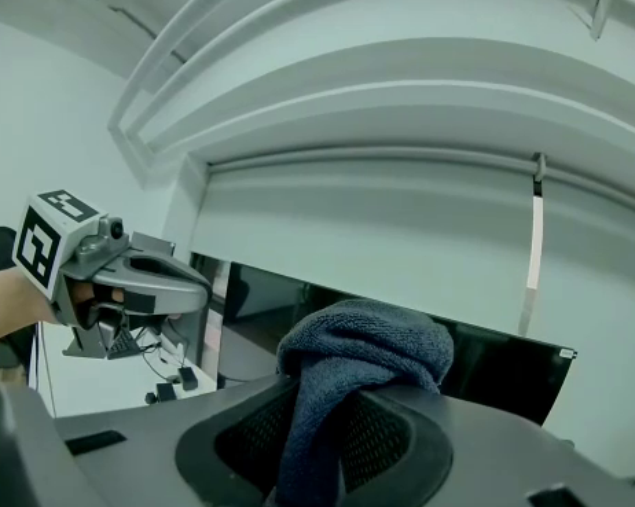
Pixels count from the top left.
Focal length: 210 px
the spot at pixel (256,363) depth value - 38 centimeters.
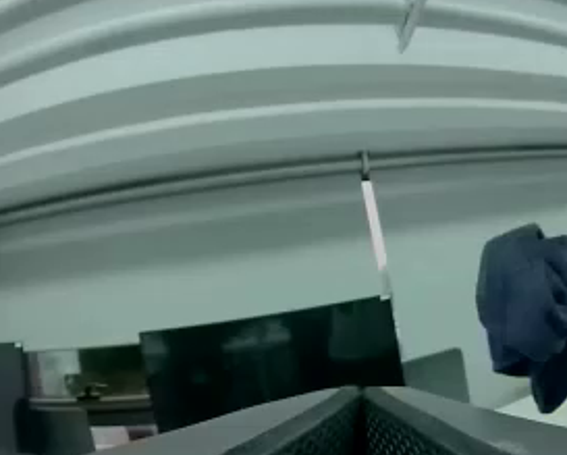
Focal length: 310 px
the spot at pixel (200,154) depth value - 114 centimeters.
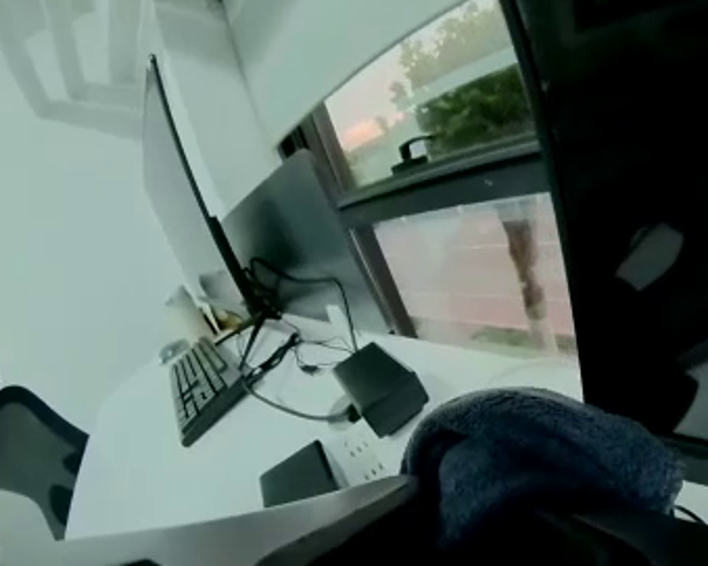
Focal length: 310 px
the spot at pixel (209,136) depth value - 98 centimeters.
